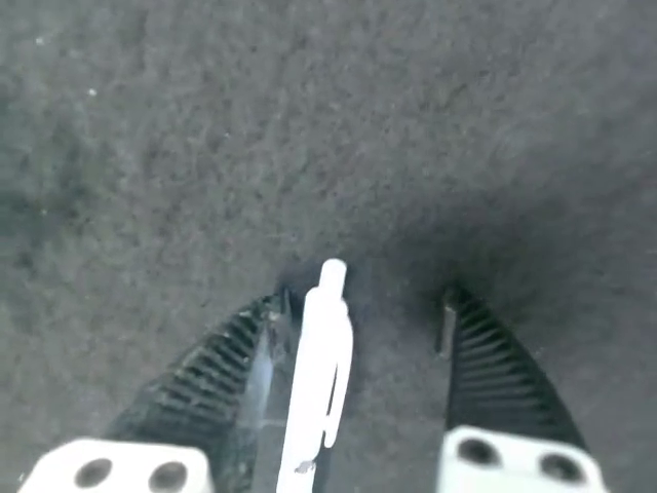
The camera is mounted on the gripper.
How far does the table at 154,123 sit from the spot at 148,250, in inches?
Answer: 1.3 inches.
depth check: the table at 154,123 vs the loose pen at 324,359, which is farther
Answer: The loose pen.
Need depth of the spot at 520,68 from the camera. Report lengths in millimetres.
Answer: 91 millimetres.
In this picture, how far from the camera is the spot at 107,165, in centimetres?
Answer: 10.6 centimetres.
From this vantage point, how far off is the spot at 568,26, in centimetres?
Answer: 8.7 centimetres.
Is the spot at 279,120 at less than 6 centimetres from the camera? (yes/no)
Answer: No.
